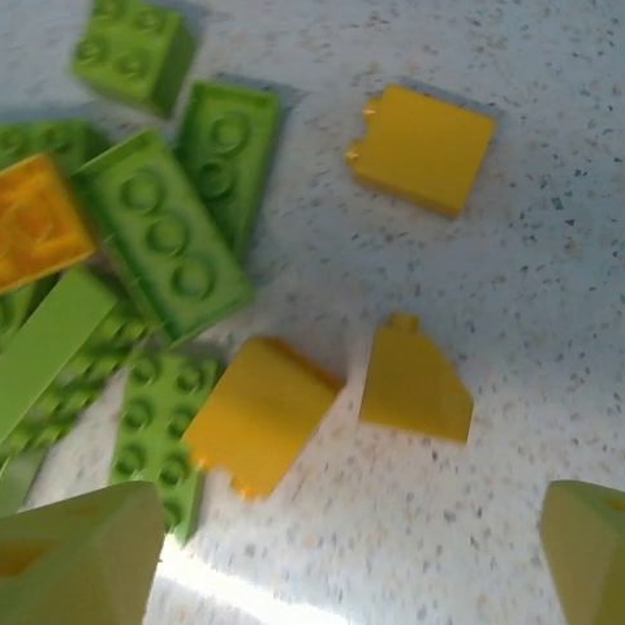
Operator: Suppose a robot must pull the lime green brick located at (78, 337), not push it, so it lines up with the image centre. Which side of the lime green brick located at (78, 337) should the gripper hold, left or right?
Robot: right
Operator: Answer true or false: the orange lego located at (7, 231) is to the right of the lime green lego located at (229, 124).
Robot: false
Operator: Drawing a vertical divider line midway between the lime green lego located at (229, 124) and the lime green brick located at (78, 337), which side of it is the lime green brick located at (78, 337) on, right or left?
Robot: left
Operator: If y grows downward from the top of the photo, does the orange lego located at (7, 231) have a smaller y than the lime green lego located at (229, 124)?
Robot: no
